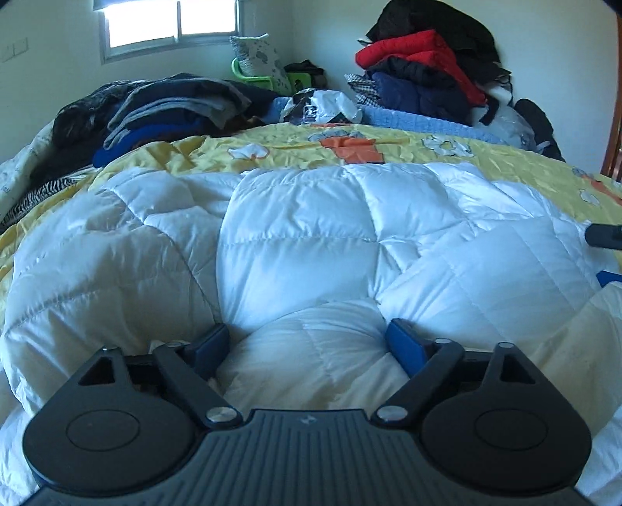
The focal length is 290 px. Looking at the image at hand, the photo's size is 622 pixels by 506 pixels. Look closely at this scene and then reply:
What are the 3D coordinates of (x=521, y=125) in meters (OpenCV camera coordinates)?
(1.134, -0.704, 1.106)

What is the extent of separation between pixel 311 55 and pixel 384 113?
6.747 feet

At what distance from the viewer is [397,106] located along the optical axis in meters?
1.165

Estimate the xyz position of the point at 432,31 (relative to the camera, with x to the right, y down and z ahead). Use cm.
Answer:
(58.6, -106.5, 95.9)

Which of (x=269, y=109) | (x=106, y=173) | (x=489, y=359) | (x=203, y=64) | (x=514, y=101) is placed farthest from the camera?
(x=203, y=64)

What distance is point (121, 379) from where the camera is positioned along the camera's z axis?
2.62 inches

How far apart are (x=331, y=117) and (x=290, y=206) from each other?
1.600 ft

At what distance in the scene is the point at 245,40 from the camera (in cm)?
149.1

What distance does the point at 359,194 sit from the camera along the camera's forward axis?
201 mm

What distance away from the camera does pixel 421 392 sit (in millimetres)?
67

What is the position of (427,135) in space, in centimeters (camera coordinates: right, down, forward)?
(22.8, -23.3, 48.4)

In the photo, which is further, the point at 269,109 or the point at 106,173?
the point at 269,109

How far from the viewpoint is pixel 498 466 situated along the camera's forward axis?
0.036 metres

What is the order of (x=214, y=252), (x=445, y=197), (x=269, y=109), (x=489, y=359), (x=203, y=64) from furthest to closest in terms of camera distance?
(x=203, y=64) → (x=269, y=109) → (x=445, y=197) → (x=214, y=252) → (x=489, y=359)

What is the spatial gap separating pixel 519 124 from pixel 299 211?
5.268ft

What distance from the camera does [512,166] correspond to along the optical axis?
384mm

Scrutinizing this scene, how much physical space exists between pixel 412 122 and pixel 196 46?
1808 mm

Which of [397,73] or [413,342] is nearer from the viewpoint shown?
[413,342]

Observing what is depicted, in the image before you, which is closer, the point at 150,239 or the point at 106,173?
the point at 150,239

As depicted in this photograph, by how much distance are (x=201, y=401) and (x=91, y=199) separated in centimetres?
18.3

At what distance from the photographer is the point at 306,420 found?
57mm

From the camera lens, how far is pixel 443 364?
0.081 m
